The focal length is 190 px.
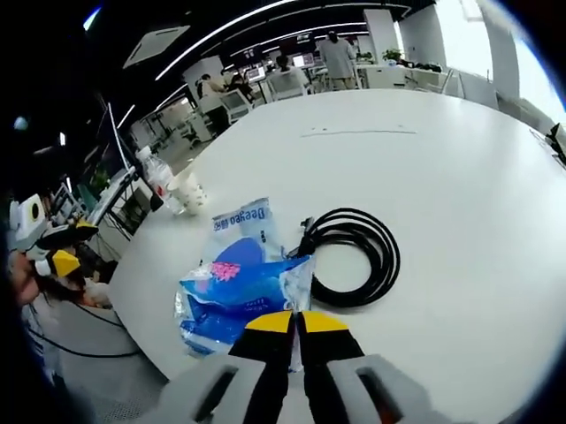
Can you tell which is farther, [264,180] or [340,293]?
[264,180]

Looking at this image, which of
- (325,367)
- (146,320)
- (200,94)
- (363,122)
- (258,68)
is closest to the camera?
(325,367)

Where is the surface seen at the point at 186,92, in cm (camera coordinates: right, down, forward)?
(-277.9, -340.8, 342.5)

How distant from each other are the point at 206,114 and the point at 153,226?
3210mm

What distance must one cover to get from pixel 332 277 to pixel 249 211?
0.15 m

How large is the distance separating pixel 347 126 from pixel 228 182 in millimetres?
332

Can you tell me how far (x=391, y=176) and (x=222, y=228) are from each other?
0.934 ft

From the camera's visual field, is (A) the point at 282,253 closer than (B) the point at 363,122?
Yes

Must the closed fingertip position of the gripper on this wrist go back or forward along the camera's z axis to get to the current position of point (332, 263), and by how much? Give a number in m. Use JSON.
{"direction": "forward", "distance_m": 0.076}

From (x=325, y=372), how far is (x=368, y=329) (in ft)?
0.39

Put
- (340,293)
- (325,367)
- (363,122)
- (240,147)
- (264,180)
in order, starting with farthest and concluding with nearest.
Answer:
(240,147) > (363,122) > (264,180) > (340,293) > (325,367)

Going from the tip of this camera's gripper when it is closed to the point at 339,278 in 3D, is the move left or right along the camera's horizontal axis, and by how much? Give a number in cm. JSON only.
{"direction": "right", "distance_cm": 3.9}

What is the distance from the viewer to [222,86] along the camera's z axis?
2.35 m

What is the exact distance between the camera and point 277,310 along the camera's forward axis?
113mm

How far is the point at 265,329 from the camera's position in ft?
0.27

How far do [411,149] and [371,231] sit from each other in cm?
23.8

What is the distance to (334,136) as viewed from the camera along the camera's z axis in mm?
408

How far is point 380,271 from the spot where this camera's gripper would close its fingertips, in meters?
0.09

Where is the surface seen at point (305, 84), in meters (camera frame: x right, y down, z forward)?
(0.186, -1.901, 2.064)

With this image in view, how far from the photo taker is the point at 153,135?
3.47 meters

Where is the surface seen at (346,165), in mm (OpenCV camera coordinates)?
(98, -102, 318)

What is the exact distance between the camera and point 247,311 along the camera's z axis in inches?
4.90

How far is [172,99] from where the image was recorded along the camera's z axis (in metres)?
3.35

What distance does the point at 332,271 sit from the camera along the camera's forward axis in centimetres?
19.7

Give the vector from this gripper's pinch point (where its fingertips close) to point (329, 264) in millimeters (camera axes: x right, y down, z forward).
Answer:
(31, -7, 76)

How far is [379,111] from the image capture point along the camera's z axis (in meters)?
0.46

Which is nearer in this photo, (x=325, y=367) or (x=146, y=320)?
(x=325, y=367)
